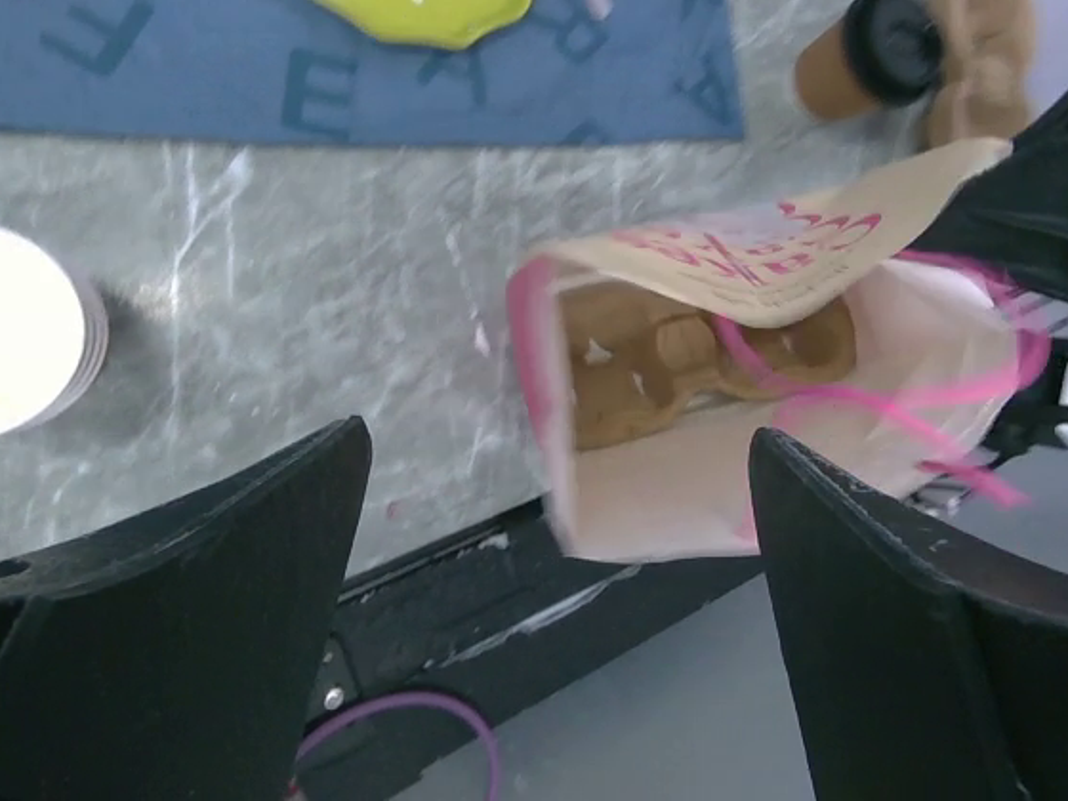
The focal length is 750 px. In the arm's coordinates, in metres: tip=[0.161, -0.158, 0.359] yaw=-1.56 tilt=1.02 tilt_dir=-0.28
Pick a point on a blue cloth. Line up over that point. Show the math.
Blue cloth: at (90, 46)
Spot straight below the gripper: (345, 411)
Offset right in the picture: about -0.149 m
Offset up in the picture: about 0.207 m
Picture right, in the arm's axes = (cos(yaw), sin(yaw)) = (cos(-1.56), sin(-1.56)) = (0.011, -1.000)
Picture up, in the arm's axes = (-sin(yaw), cos(yaw)) = (1.000, 0.011)
Move = offset right * picture right + offset up * picture up = -0.149 * (0.011, -1.000) + 0.207 * (1.000, 0.011) = (0.205, 0.151) m
Goal = tip + move = (0.161, -0.158) + (0.205, 0.151) = (0.366, -0.007) m
Length of the move = sqrt(0.205^2 + 0.151^2) = 0.255 m
Lined up before the move (within 0.02 m)? 0.255 >= 0.02, so no
